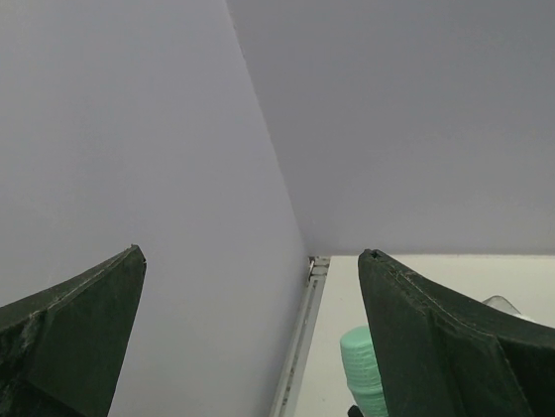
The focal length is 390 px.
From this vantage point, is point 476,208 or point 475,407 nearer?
point 475,407

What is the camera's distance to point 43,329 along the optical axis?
81mm

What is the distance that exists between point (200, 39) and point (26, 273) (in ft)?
1.35

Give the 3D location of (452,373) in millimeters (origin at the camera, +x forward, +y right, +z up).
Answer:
(75, 34, -32)

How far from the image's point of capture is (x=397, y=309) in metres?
0.11

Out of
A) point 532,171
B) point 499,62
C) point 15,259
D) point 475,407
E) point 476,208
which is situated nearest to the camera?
point 475,407

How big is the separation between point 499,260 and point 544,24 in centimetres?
46.9

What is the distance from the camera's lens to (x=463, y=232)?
83.6 centimetres

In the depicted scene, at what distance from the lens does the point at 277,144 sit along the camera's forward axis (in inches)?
32.57

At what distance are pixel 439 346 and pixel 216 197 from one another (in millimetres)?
535

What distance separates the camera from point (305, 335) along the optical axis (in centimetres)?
82.9

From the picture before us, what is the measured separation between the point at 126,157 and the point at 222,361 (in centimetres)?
34.8

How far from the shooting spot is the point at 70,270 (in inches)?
13.75

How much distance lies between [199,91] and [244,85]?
15.9 centimetres

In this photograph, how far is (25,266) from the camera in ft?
1.02

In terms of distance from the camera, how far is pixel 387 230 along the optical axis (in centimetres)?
89.0

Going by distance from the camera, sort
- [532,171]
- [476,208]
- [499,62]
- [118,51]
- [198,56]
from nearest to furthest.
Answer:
[118,51] → [198,56] → [499,62] → [532,171] → [476,208]

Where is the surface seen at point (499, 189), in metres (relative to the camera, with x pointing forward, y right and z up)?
(0.753, 0.428, 0.037)

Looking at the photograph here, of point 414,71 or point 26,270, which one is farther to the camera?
point 414,71

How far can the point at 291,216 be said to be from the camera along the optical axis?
90.8cm

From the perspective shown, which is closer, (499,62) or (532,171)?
(499,62)

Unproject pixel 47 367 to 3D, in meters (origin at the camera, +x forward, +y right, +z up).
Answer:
(0.082, -0.050, -0.034)

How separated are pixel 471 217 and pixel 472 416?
824 millimetres
